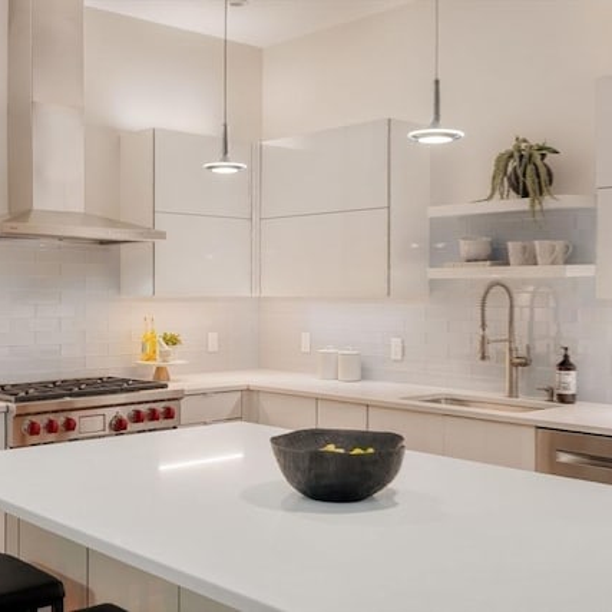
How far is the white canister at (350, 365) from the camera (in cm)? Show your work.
Endpoints: (348, 350), (348, 381)
True size ≈ 18.3 cm
Size in the image = 381 − 350 = 31 px
Focal length ≈ 890 px
Depth = focal length × true size / size in the image = 890 × 18.3 / 31 = 525.4 cm
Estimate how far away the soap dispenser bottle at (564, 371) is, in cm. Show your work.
Endpoints: (565, 346), (565, 403)
True size ≈ 26.5 cm
Size in the image = 403 − 346 = 57 px
Depth = focal length × true size / size in the image = 890 × 26.5 / 57 = 413.8 cm
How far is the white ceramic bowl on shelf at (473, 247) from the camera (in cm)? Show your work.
Endpoints: (458, 249), (492, 249)
True size ≈ 16.6 cm
Size in the image = 492 − 458 = 34 px
Depth = focal length × true size / size in the image = 890 × 16.6 / 34 = 434.5 cm
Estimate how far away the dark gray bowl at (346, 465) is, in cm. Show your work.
Endpoints: (271, 448), (404, 454)
True size ≈ 31.4 cm
Size in the image = √((404 − 271)² + (454 − 448)²) = 133 px
Depth = focal length × true size / size in the image = 890 × 31.4 / 133 = 210.1 cm
